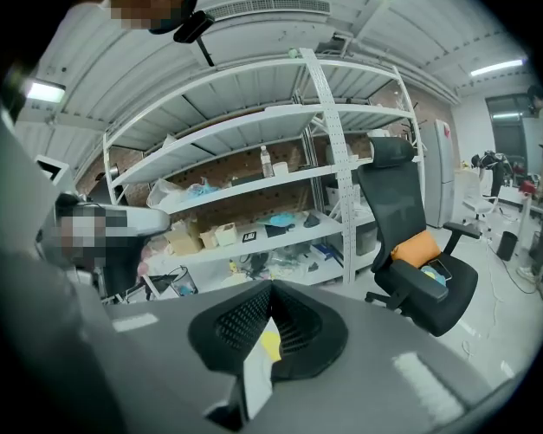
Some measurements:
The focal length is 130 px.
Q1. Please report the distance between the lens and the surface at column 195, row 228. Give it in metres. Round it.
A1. 0.97 metres

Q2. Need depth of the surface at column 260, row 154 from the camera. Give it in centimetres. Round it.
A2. 131 centimetres

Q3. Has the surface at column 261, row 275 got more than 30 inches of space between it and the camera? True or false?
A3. True

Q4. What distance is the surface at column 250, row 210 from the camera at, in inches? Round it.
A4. 58 inches

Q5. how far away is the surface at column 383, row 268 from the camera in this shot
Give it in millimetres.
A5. 531 millimetres

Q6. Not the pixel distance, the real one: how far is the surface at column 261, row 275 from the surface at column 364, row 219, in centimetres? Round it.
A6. 98 centimetres

